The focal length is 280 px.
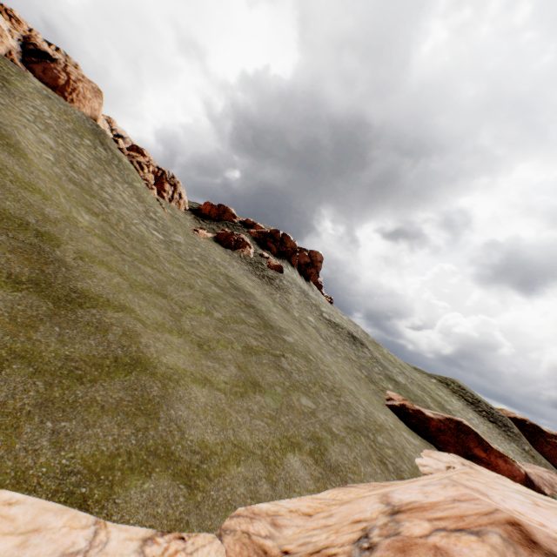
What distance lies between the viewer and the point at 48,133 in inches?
861

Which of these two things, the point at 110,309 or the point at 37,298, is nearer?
the point at 37,298

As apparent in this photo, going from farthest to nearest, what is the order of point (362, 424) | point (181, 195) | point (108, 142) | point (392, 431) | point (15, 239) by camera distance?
point (181, 195) > point (108, 142) > point (392, 431) > point (362, 424) > point (15, 239)

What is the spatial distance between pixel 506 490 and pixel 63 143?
32.9 meters

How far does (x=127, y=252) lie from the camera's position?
54.2 feet

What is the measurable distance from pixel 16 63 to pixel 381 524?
52.4 meters

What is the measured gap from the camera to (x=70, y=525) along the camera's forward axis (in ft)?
16.1

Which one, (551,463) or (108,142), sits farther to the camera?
(551,463)

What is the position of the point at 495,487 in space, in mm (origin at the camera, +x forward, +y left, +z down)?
(6773, -5281, 5091)

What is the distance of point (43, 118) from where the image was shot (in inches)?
944

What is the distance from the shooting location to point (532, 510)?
5664 millimetres

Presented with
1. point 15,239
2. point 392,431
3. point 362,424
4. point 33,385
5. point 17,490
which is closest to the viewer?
point 17,490

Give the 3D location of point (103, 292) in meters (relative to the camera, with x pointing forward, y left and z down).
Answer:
(11.23, 7.07, 0.58)

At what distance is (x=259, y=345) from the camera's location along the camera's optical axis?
1789 centimetres

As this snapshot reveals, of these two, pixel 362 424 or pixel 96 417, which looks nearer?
pixel 96 417

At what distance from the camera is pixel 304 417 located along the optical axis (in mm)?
13445

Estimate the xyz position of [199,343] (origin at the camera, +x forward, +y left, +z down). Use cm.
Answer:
(1376, 389, 320)

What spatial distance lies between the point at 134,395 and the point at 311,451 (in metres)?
7.47

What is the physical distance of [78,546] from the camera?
15.0 feet

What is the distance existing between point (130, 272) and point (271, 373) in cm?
934

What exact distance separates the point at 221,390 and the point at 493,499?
348 inches

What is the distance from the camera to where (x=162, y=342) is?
11.3 metres

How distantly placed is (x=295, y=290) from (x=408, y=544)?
36.6 meters
